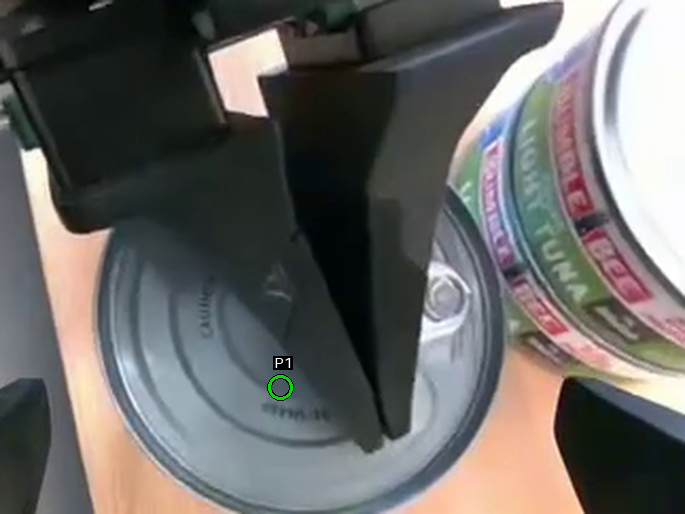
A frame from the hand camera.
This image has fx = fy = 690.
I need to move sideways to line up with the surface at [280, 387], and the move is 0.5 cm left.
